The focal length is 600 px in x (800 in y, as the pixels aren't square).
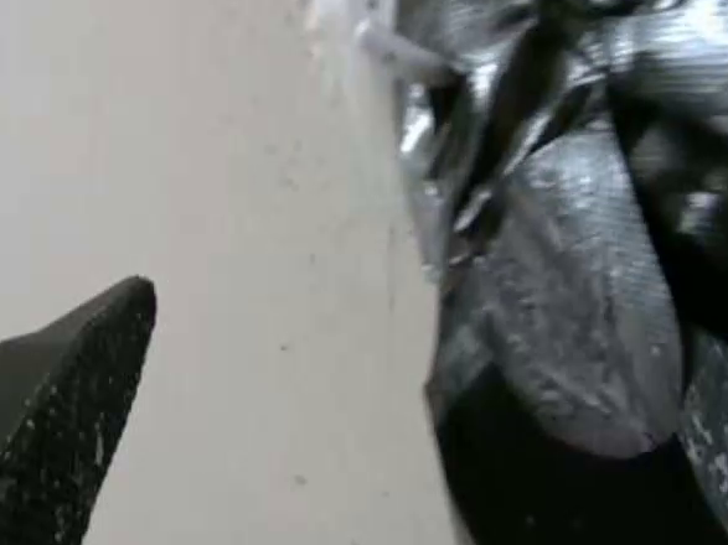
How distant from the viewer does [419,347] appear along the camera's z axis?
0.215 metres

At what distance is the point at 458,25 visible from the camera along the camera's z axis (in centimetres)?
13.2

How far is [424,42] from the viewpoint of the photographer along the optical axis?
13.9 centimetres

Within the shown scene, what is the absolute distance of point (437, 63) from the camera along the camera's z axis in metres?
0.137
